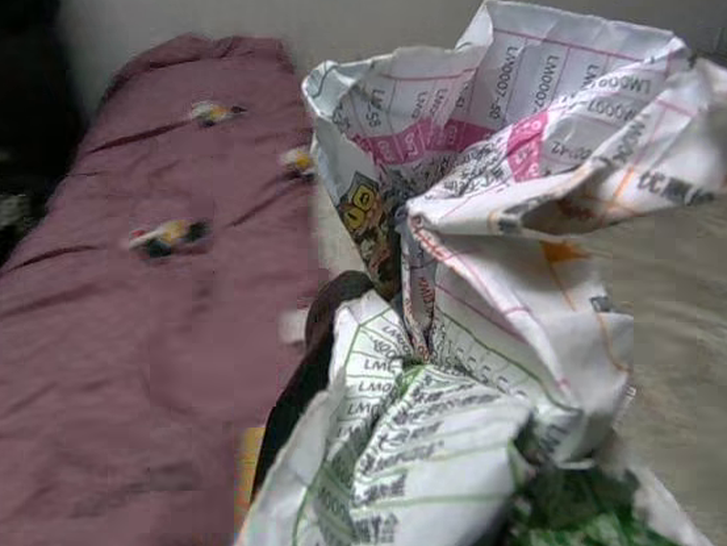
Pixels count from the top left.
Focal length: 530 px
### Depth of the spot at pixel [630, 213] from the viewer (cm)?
7.1

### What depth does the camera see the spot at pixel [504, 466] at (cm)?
6.4

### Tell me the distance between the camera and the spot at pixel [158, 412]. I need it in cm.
52.8

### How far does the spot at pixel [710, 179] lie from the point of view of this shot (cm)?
6.7

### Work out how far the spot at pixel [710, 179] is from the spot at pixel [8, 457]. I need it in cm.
58.5

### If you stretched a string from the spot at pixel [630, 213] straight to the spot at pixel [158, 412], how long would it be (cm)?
53.5

